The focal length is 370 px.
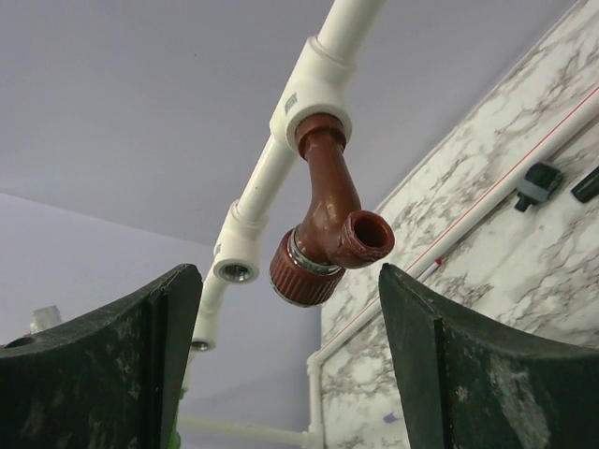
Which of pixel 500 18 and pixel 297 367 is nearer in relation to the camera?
pixel 500 18

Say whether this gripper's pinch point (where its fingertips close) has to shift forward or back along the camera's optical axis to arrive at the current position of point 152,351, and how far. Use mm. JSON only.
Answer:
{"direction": "back", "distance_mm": 47}

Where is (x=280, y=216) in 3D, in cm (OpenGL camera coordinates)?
(-5.8, 2.8, -97.2)

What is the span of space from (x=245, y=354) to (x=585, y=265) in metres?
0.752

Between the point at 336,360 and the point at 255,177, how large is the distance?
0.715 metres

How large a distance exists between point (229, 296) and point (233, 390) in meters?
0.243

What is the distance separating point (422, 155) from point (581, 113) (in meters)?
0.336

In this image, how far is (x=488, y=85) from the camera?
647mm

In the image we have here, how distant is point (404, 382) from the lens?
113 millimetres

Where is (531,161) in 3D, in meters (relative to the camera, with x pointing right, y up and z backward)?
(0.315, 0.091, -0.500)

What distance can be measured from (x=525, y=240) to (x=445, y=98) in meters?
0.317

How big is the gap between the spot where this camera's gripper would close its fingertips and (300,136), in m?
0.079

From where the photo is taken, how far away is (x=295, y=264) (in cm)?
17.4

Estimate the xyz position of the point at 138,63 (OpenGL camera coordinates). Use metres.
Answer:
(-0.281, 0.280, -0.620)

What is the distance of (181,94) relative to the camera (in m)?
0.670

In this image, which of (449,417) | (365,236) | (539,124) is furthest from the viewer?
(539,124)

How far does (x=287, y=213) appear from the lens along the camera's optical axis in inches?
37.79

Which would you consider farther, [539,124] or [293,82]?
[539,124]

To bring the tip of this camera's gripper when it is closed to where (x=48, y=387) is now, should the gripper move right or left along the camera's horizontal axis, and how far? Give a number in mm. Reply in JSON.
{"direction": "left", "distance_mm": 38}

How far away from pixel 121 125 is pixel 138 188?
187mm

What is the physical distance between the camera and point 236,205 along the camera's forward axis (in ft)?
0.967

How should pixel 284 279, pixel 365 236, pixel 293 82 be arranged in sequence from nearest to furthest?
pixel 365 236
pixel 284 279
pixel 293 82

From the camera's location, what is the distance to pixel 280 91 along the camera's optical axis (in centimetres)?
66.6

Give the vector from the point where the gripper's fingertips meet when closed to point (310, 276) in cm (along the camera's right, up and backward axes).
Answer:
(1.0, -0.4, -2.4)

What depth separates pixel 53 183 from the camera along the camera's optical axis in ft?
2.839

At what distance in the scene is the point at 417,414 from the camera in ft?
0.329
